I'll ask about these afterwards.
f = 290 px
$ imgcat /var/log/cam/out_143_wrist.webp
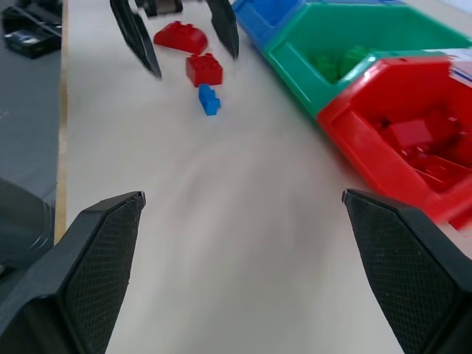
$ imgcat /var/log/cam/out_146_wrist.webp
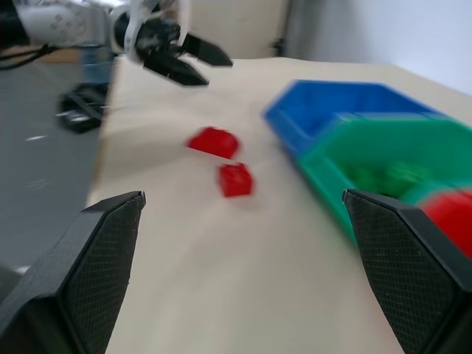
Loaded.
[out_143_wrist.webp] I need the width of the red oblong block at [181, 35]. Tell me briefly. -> 1.2 in wide.
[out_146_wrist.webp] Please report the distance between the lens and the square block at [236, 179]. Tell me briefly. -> I'd say 11.3 in.
